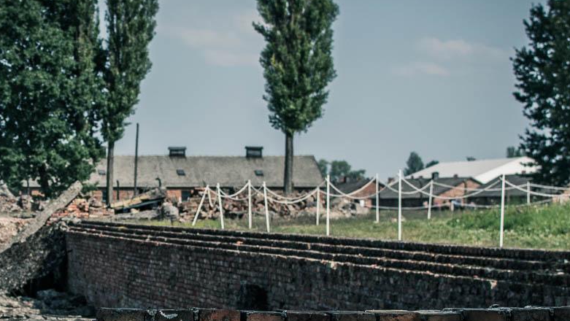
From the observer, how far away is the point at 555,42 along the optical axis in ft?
93.5

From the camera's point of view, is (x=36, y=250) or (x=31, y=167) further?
(x=31, y=167)

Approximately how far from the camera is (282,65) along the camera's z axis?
1203 inches

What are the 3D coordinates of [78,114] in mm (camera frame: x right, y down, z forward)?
(-9825, -2228, 32670)

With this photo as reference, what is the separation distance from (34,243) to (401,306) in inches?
537

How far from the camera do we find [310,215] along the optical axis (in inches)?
877

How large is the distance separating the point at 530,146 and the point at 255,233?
24198 millimetres

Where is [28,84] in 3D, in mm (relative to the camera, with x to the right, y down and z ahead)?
(-11561, -3474, 30812)

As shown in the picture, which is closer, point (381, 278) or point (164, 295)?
point (381, 278)

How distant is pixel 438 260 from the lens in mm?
7888

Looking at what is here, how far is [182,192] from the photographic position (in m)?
53.8

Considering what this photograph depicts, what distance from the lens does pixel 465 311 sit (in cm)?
303

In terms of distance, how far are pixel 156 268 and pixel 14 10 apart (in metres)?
23.6

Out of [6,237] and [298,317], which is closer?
[298,317]

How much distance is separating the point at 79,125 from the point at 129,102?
2.62 meters

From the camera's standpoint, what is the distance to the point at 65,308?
16277 millimetres

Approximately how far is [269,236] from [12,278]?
29.8 feet

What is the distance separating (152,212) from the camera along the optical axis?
2360cm

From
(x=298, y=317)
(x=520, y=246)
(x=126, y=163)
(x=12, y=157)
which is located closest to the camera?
(x=298, y=317)

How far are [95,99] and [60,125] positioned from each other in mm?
2059

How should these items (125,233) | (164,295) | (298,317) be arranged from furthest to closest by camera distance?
(125,233) > (164,295) > (298,317)

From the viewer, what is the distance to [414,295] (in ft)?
24.7

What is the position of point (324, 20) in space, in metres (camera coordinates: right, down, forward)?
(1.64, -6.01, 31.04)
